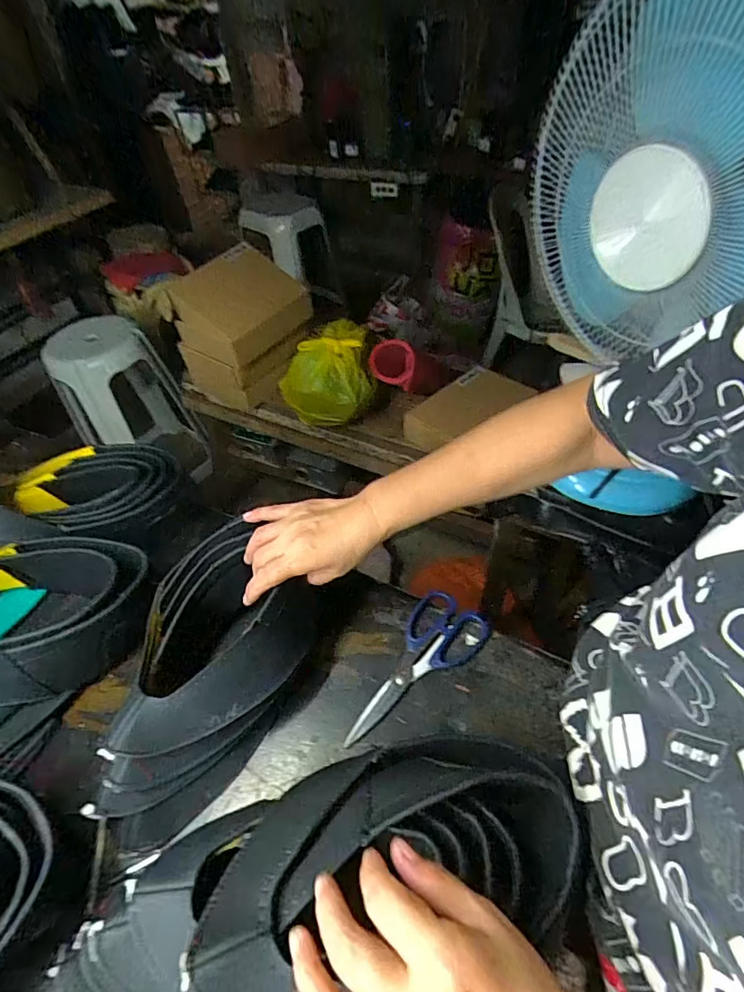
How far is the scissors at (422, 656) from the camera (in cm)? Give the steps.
Opposite edges: (447, 594), (347, 748)
Real size across the line of sight ≈ 19.2 cm
Apparent size = √((447 − 347)² + (748 − 594)²) = 184 px
Focal length ≈ 470 px
Depth = focal length × real size / apparent size = 470 × 19.2 / 184 = 49.0 cm
